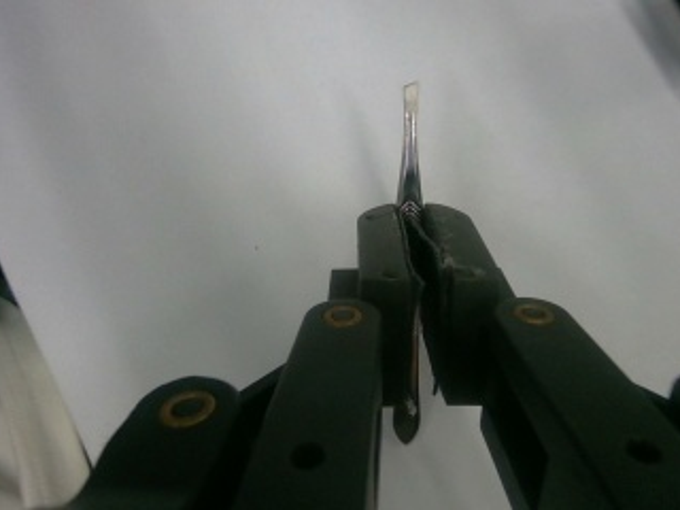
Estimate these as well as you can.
What distance separates the point at (487, 81) from the camera? A rough figure will do. 12 cm
Estimate the distance from the camera to the point at (566, 302). A rough figure will do. 12 cm
Roughly how far is the point at (462, 202) from the point at (566, 302) in the actual scene? A rough figure will do. 4 cm
Compute the depth of the point at (360, 79) in camera coordinates. A rough figure will do. 13 cm
